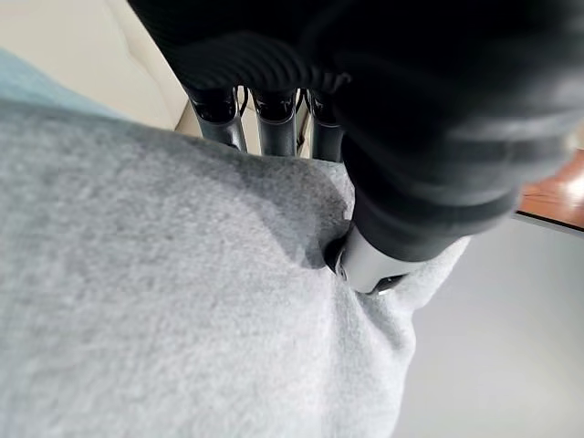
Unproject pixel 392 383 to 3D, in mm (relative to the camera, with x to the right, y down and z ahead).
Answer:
(42, 66, 128)

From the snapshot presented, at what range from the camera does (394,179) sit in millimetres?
62

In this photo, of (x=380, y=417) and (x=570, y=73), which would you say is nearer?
(x=570, y=73)

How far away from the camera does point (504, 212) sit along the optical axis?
0.064 m

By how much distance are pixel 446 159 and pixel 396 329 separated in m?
0.102

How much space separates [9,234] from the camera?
0.058 metres

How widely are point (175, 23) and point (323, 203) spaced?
0.190 ft

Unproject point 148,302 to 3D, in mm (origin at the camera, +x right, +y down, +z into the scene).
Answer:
(-36, 16, 68)

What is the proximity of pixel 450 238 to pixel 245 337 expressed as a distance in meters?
0.061

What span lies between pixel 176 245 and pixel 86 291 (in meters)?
0.022

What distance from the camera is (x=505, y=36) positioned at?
0.039 metres

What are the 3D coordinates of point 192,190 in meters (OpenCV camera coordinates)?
(-0.030, -0.013, 0.082)

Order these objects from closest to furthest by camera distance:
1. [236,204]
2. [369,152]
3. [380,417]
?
[369,152] → [236,204] → [380,417]

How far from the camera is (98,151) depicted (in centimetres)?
7.2

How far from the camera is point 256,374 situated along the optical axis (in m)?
0.083

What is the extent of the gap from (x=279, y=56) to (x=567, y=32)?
0.164ft

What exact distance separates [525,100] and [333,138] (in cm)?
9.3

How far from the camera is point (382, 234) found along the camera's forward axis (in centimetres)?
7.6

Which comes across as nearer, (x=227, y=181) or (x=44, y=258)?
(x=44, y=258)

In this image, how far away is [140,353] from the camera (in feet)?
0.212

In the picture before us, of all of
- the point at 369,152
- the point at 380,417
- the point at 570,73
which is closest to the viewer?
the point at 570,73

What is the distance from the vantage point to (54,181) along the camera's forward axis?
0.065 m
